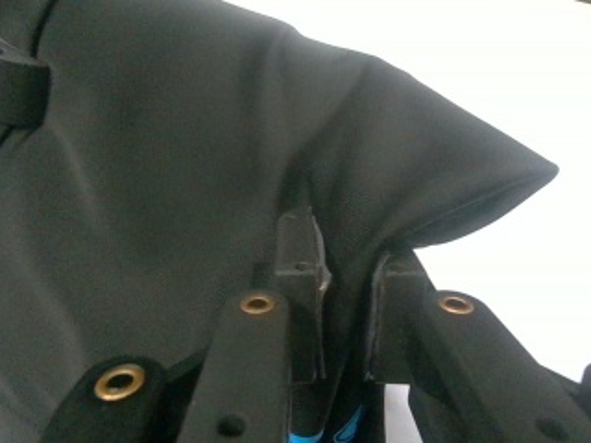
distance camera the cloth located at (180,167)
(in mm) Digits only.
124

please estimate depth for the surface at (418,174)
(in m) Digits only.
0.094

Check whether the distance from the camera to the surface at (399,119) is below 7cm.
no

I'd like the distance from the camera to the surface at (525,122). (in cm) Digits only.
26.9

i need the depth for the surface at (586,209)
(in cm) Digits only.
22.6

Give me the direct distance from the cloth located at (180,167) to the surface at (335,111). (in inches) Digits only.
2.0

